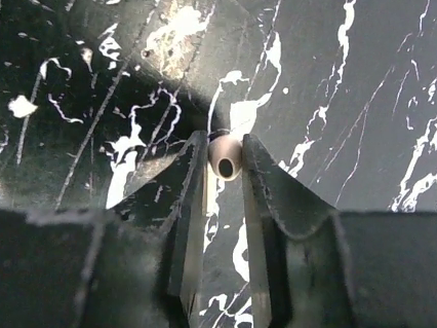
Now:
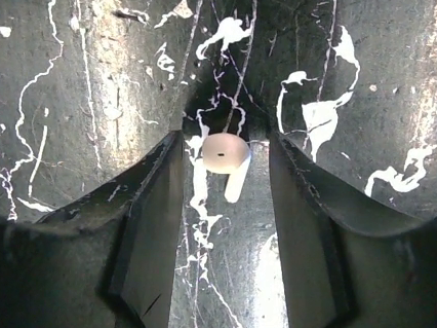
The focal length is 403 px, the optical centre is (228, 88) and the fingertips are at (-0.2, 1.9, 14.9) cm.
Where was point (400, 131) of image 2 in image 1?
[294, 129]
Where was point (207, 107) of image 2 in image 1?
[144, 103]
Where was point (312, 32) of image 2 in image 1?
[254, 35]
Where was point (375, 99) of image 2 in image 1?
[284, 100]
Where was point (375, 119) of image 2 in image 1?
[280, 119]
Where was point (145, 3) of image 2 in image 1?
out of view
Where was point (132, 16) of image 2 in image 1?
out of view
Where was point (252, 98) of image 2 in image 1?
[191, 95]
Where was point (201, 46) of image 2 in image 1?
[153, 34]
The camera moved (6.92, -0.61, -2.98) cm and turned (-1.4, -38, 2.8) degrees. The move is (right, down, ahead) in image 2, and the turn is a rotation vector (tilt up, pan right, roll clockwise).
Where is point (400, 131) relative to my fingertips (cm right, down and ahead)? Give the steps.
Same point in image 1: (294, 129)
Lens distortion: small
Without the rotation = (294, 129) rotated by (1.4, 38, -2.8) degrees = (667, 121)
Disparity in x = 667 - 400 = 267 px
Pixels from centre = 667 - 228 = 439 px
Depth = (focal length · move right - pixels from centre · move ahead) / disparity = (403 · 6.92 - 439 · (-2.98)) / 267 = (2788.76 - (-1308.22)) / 267 = 4096.98 / 267 = 15.3 cm
Right of the camera = (x - centre x) · depth / focal length = (400 - 228) · 15.3 / 403 = 6.5 cm
Down from the camera = (y - centre y) · depth / focal length = (131 - 88) · 15.3 / 403 = 1.6 cm
From the fingertips = (right, down, depth) - fingertips = (6.5, 1.6, 15.3) - (-0.2, 1.9, 14.9) = (6.7, -0.3, 0.4) cm
If I closed now, would that point be between the fingertips? no
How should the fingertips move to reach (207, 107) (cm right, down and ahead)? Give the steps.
Same point in image 1: (144, 103)
Lens distortion: small
Without the rotation = (144, 103) rotated by (1.4, 38, -2.8) degrees = (427, 91)
Disparity in x = 427 - 207 = 220 px
Pixels from centre = 427 - 228 = 199 px
Depth = (focal length · move right - pixels from centre · move ahead) / disparity = (403 · 6.92 - 199 · (-2.98)) / 220 = (2788.76 - (-593.02)) / 220 = 3381.78 / 220 = 15.4 cm
Right of the camera = (x - centre x) · depth / focal length = (207 - 228) · 15.4 / 403 = -0.8 cm
Down from the camera = (y - centre y) · depth / focal length = (107 - 88) · 15.4 / 403 = 0.7 cm
From the fingertips = (right, down, depth) - fingertips = (-0.8, 0.7, 15.4) - (-0.2, 1.9, 14.9) = (-0.6, -1.2, 0.5) cm
If I closed now, would that point be between the fingertips? maybe
